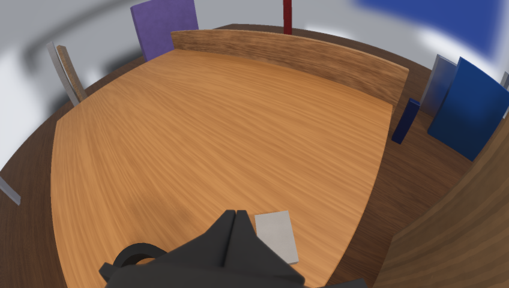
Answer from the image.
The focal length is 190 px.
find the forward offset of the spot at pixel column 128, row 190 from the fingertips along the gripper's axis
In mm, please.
156 mm
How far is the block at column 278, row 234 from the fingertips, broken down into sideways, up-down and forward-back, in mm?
right 36 mm / down 86 mm / forward 79 mm
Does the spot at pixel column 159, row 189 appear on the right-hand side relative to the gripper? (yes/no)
no
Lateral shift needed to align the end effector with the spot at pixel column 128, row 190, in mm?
left 213 mm
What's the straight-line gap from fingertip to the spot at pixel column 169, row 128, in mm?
346 mm
